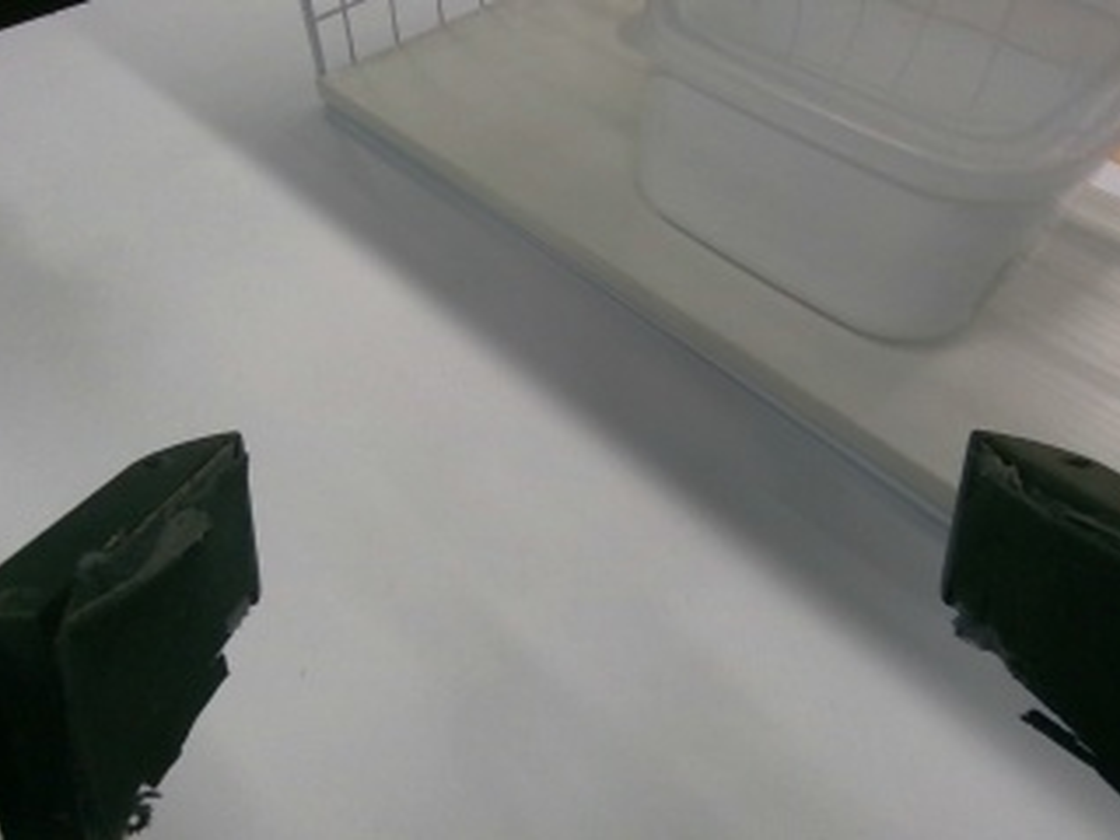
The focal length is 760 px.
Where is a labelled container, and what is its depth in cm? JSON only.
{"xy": [873, 131], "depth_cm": 18.0}
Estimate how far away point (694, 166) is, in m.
0.228
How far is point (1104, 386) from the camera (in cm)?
21.0
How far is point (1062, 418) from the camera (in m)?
0.204
